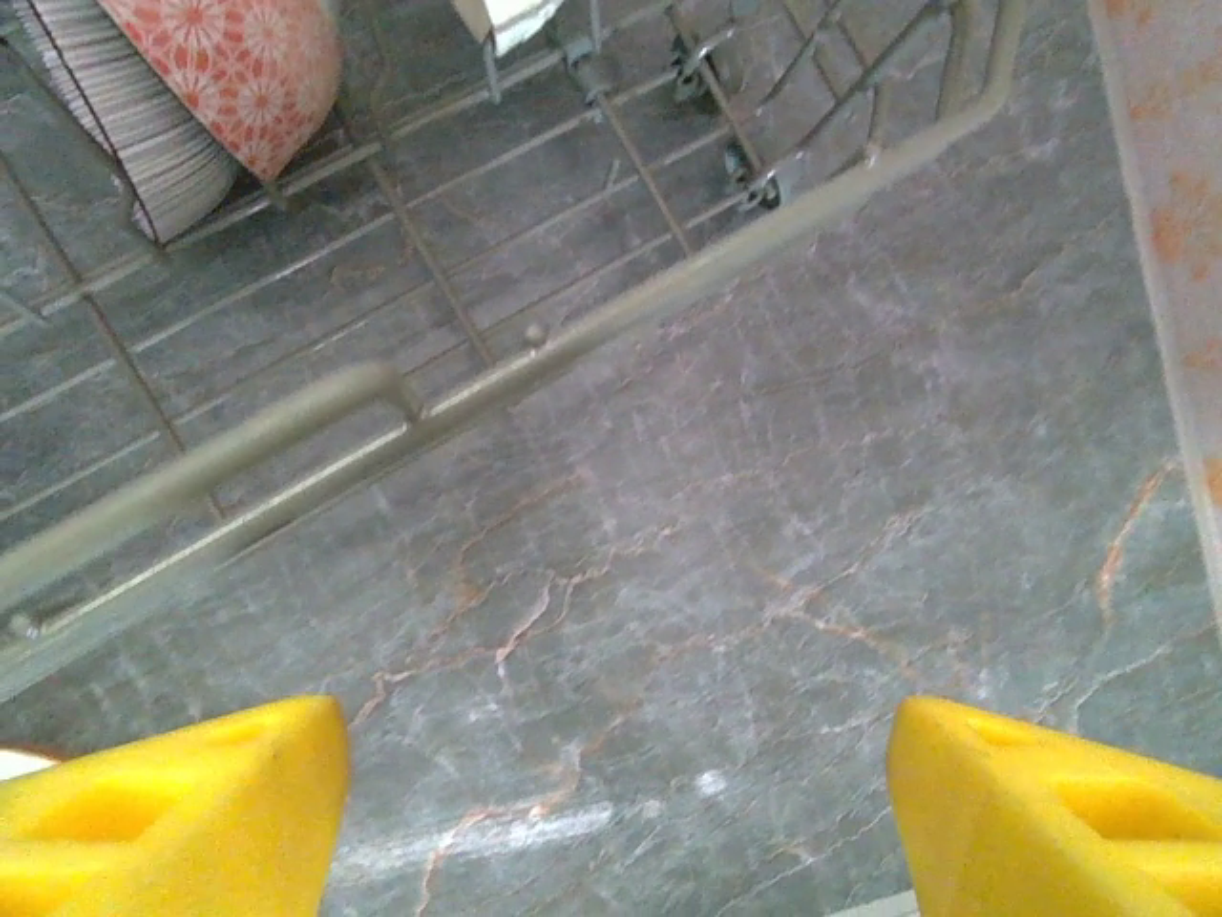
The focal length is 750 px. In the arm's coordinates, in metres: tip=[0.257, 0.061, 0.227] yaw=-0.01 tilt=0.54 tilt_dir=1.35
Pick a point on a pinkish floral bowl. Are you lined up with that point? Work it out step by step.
Pinkish floral bowl: at (239, 65)
Where the gripper would land: (554, 574)
Offset right in the picture ≈ -0.087 m
Offset up in the picture ≈ 0.143 m
Picture right, in the arm's axes = (cos(yaw), sin(yaw)) = (cos(-0.01), sin(-0.01)) = (1.000, -0.010)
Picture up, in the arm's axes = (-sin(yaw), cos(yaw)) = (0.010, 1.000)
Move = offset right × picture right + offset up × picture up = -0.087 × (1.000, -0.010) + 0.143 × (0.010, 1.000) = (-0.086, 0.144) m
Target = tip + move = (0.257, 0.061) + (-0.086, 0.144) = (0.171, 0.205) m
Distance to move = √((-0.086)² + 0.144²) = 0.168 m
Lined up (within 0.02 m)? 0.168 ≥ 0.02, so no
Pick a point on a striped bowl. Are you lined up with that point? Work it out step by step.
Striped bowl: at (105, 106)
Where the gripper would land: (554, 574)
Offset right in the picture ≈ -0.119 m
Offset up in the picture ≈ 0.130 m
Picture right, in the arm's axes = (cos(yaw), sin(yaw)) = (cos(-0.01), sin(-0.01)) = (1.000, -0.010)
Picture up, in the arm's axes = (-sin(yaw), cos(yaw)) = (0.010, 1.000)
Move = offset right × picture right + offset up × picture up = -0.119 × (1.000, -0.010) + 0.130 × (0.010, 1.000) = (-0.118, 0.131) m
Target = tip + move = (0.257, 0.061) + (-0.118, 0.131) = (0.139, 0.192) m
Distance to move = √((-0.118)² + 0.131²) = 0.176 m
Lined up (within 0.02 m)? 0.176 ≥ 0.02, so no
